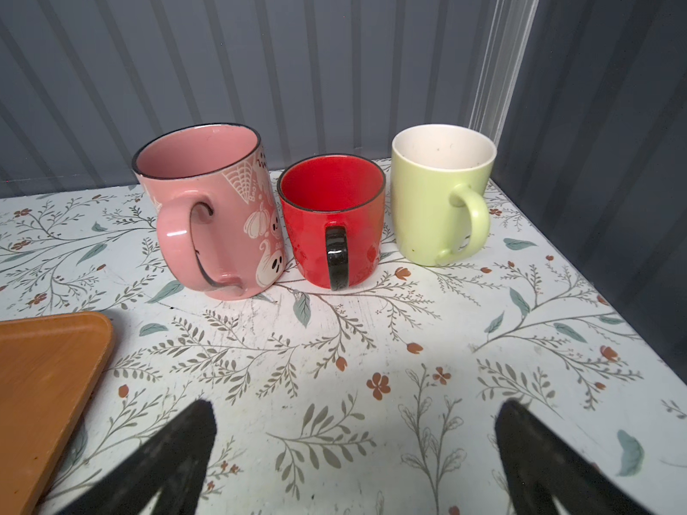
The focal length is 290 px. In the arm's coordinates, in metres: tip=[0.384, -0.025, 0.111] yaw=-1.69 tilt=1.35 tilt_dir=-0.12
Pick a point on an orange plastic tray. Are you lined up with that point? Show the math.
Orange plastic tray: pixel (31, 365)
Spot straight below the gripper: (355, 500)
Offset right in the image: about -0.241 m
Offset up in the image: about 0.078 m
Image right, in the arm's axes = (cos(yaw), sin(yaw)) = (cos(-1.69), sin(-1.69)) = (-0.119, -0.993)
Image up, in the arm's axes = (-sin(yaw), cos(yaw)) = (0.993, -0.119)
Move = offset right * image right + offset up * image up = -0.241 * (-0.119, -0.993) + 0.078 * (0.993, -0.119) = (0.106, 0.230) m
Goal = tip + move = (0.384, -0.025) + (0.106, 0.230) = (0.490, 0.205) m
Distance to move = sqrt(0.106^2 + 0.230^2) = 0.253 m
Lined up (within 0.02 m)? 0.253 >= 0.02, so no
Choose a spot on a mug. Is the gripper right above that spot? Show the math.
Mug: pixel (240, 230)
Spot straight below the gripper: (355, 500)
Offset right in the image: about -0.083 m
Offset up in the image: about 0.134 m
Image right, in the arm's axes = (cos(yaw), sin(yaw)) = (cos(-1.69), sin(-1.69)) = (-0.119, -0.993)
Image up, in the arm's axes = (-sin(yaw), cos(yaw)) = (0.993, -0.119)
Move = offset right * image right + offset up * image up = -0.083 * (-0.119, -0.993) + 0.134 * (0.993, -0.119) = (0.143, 0.066) m
Goal = tip + move = (0.384, -0.025) + (0.143, 0.066) = (0.527, 0.041) m
Distance to move = sqrt(0.143^2 + 0.066^2) = 0.157 m
Lined up (within 0.02 m)? 0.157 >= 0.02, so no
